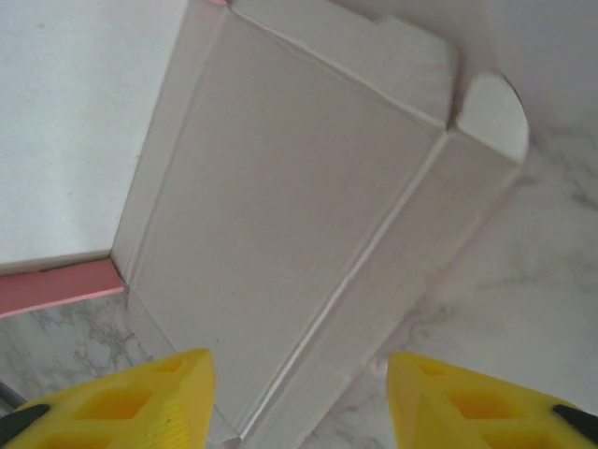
Looking at the image, does the pink strip located at (56, 285) sit to the right of the end effector?
no
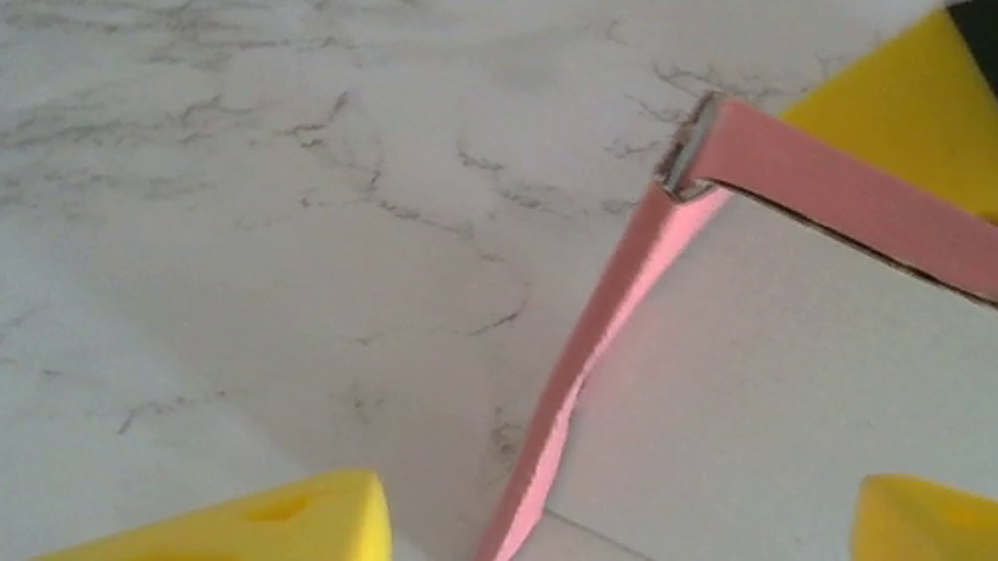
Looking at the image, does the box located at (835, 414) sit to the right of the end effector?
yes
